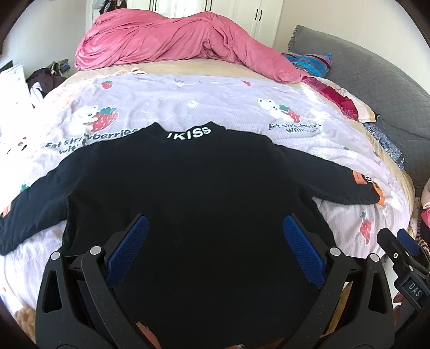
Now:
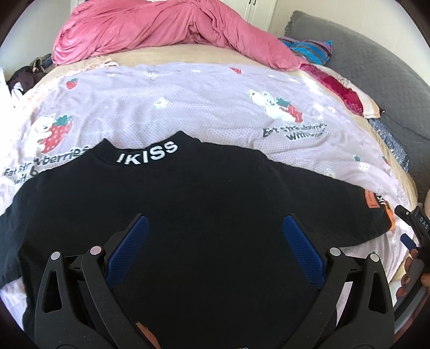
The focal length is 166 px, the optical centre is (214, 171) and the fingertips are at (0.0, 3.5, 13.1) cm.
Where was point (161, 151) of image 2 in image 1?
[200, 131]
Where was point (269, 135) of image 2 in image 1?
[273, 129]
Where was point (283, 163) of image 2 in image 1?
[284, 146]
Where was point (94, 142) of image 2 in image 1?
[142, 126]
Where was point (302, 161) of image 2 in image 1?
[298, 146]
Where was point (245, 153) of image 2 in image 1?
[258, 137]
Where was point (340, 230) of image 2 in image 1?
[331, 192]
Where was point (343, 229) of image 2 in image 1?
[333, 192]
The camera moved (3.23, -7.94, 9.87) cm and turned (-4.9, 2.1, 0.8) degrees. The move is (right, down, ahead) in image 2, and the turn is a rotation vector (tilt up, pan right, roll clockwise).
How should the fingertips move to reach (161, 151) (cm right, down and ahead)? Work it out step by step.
Same point in image 1: (200, 131)
Lens distortion: small
Corrected for the turn = (200, 131) rotated by (4.9, -2.1, -0.8) degrees = (193, 116)
Parallax in y = 116 − 151 = -35 px
Pixels from centre = 116 − 171 = -55 px
Depth = (focal length × move down − pixels from centre × move ahead) ÷ parallax = (166 × (-7.94) − (-55) × 9.87) ÷ (-35) = (-1318.04 − (-542.85)) ÷ (-35) = -775.19 ÷ (-35) = 22.1 cm
Right of the camera ≈ -7.4 cm
Down from the camera ≈ -2.8 cm
From the fingertips = (right, down, depth) − fingertips = (-7.4, -2.8, 22.1) − (0.0, 3.5, 13.1) = (-7.4, -6.3, 9.0) cm
Would the fingertips close on that exact spot? no
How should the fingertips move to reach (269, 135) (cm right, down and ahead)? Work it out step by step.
Same point in image 1: (273, 129)
Lens distortion: too large to triangulate
Depth ≈ 30.1 cm
Right of the camera ≈ 10.4 cm
Down from the camera ≈ -6.7 cm
From the fingertips = (right, down, depth) − fingertips = (10.4, -6.7, 30.1) − (0.0, 3.5, 13.1) = (10.4, -10.2, 17.0) cm
Would the fingertips close on that exact spot? no
